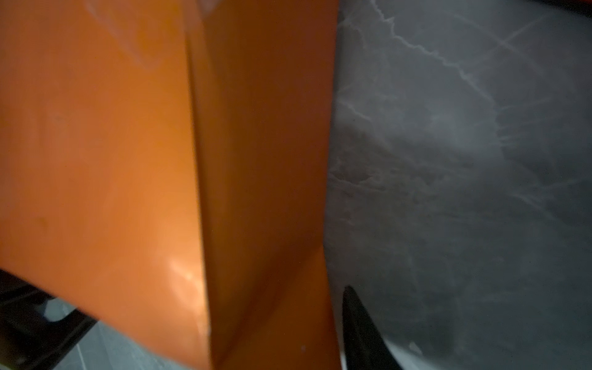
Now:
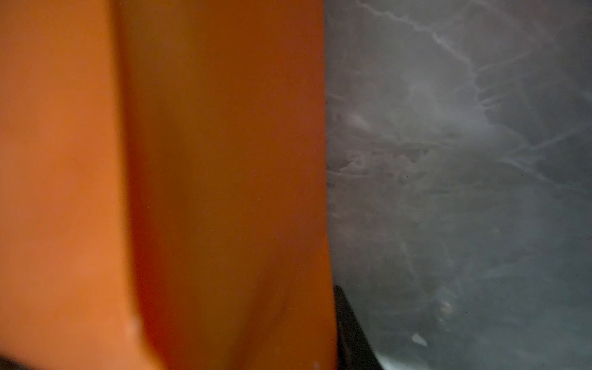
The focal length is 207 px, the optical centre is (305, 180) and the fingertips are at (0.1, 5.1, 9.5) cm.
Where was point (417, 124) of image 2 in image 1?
[436, 151]
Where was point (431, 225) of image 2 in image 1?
[438, 245]
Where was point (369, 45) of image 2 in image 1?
[399, 74]
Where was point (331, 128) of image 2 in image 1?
[354, 144]
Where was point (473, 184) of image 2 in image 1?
[482, 213]
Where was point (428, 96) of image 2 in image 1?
[449, 126]
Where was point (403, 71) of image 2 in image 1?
[428, 101]
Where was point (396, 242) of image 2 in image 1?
[403, 256]
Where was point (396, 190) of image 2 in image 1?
[409, 208]
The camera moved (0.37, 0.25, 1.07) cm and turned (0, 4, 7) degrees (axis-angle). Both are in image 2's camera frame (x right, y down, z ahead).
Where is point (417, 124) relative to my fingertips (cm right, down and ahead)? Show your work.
In image 1: (436, 151)
Lens distortion: small, but non-square pixels can throw off triangulation
Estimated depth ≈ 8.2 cm
Right of the camera = (x - centre x) * depth / focal length = (417 - 305) * 8.2 / 207 = 4.4 cm
Down from the camera = (y - centre y) * depth / focal length = (124 - 180) * 8.2 / 207 = -2.2 cm
Offset = (right, down, depth) - fingertips = (4.4, -2.2, 8.2) - (0.1, 5.1, 9.5) = (4.3, -7.3, -1.3) cm
Is that point where the fingertips would close? no
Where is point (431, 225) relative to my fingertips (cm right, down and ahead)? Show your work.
In image 1: (438, 245)
Lens distortion: small
Without the rotation = (438, 245) rotated by (0, -4, -7) degrees = (425, 227)
Disparity in x = 425 - 431 = -6 px, too small to triangulate
Estimated depth ≈ 8.3 cm
Right of the camera = (x - centre x) * depth / focal length = (431 - 305) * 8.3 / 207 = 5.1 cm
Down from the camera = (y - centre y) * depth / focal length = (225 - 180) * 8.3 / 207 = 1.8 cm
Offset = (right, down, depth) - fingertips = (5.1, 1.8, 8.3) - (0.1, 5.1, 9.5) = (5.0, -3.3, -1.2) cm
Is that point where the fingertips would close? no
